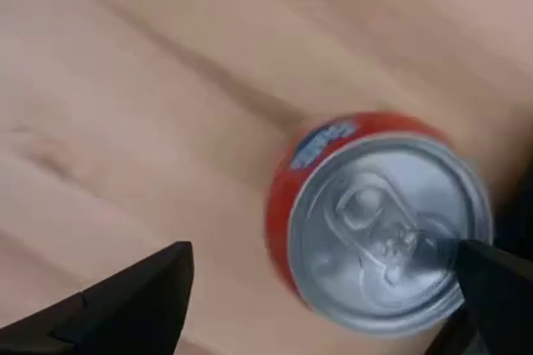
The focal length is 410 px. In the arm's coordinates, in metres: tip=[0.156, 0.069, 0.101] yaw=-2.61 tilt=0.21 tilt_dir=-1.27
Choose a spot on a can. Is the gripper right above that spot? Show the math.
Can: pixel (377, 199)
Going straight down, the gripper lands at: (330, 254)
Gap right in the image ≈ 0.012 m
Gap up in the image ≈ 0.015 m
Image right, in the arm's axes = (cos(yaw), sin(yaw)) = (cos(-2.61), sin(-2.61)) = (-0.862, -0.507)
Image up, in the arm's axes = (-sin(yaw), cos(yaw)) = (0.507, -0.862)
Move = gap right × image right + gap up × image up = 0.012 × (-0.862, -0.507) + 0.015 × (0.507, -0.862) = (-0.003, -0.019) m
Goal = tip + move = (0.156, 0.069) + (-0.003, -0.019) = (0.153, 0.050) m
Distance to move = √((-0.003)² + (-0.019)²) = 0.019 m
Lined up (within 0.02 m)? 0.019 < 0.02, so yes
